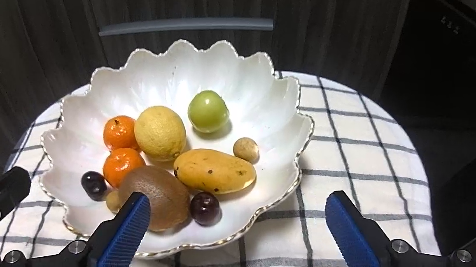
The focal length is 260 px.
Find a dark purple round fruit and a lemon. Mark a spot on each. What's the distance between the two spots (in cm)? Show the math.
Dark purple round fruit: pixel (204, 205), depth ≈ 21.1 cm
Lemon: pixel (159, 125), depth ≈ 24.7 cm
Difference across the image ≈ 8.5 cm
Depth difference = 24.7 − 21.1 = 3.6 cm
Total distance = √(difference across the image² + depth difference²) = √(8.5² + 3.6²) = 9.2 cm
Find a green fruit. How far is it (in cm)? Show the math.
Location: (207, 111)
Edge pixels: (197, 94), (217, 130)
Apparent span = √((217 − 197)² + (130 − 94)²) = 41 px
Actual span ≈ 4.7 cm
Depth = focal length × actual span / apparent span = 260 × 4.7 / 41 = 29.8 cm
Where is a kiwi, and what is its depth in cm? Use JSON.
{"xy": [168, 194], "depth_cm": 19.8}
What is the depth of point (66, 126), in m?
0.257
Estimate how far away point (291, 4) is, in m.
0.666
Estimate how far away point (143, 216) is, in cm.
10.3
